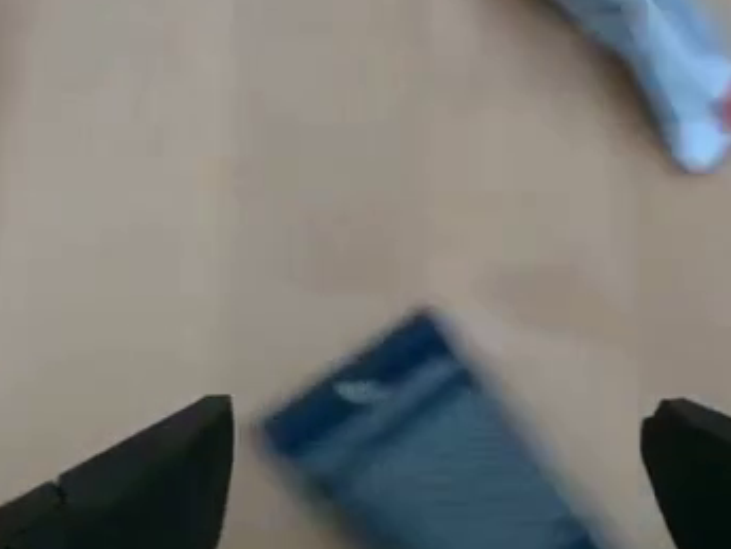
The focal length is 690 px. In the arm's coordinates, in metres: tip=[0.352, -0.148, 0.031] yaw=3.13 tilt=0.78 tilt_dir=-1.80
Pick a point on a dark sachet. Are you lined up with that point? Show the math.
Dark sachet: pixel (431, 480)
Going straight down, the gripper lands at: (390, 459)
Error right in the image ≈ 0.009 m
Error up in the image ≈ -0.004 m
Image right, in the arm's axes = (cos(yaw), sin(yaw)) = (cos(3.13), sin(3.13)) = (-1.000, 0.012)
Image up, in the arm's axes = (-sin(yaw), cos(yaw)) = (-0.012, -1.000)
Move = error right × image right + error up × image up = 0.009 × (-1.000, 0.012) + (-0.004) × (-0.012, -1.000) = (-0.009, 0.004) m
Target = tip + move = (0.352, -0.148) + (-0.009, 0.004) = (0.343, -0.144) m
Length of the move = √((-0.009)² + 0.004²) = 0.010 m
Lined up (within 0.02 m)? 0.010 < 0.02, so yes
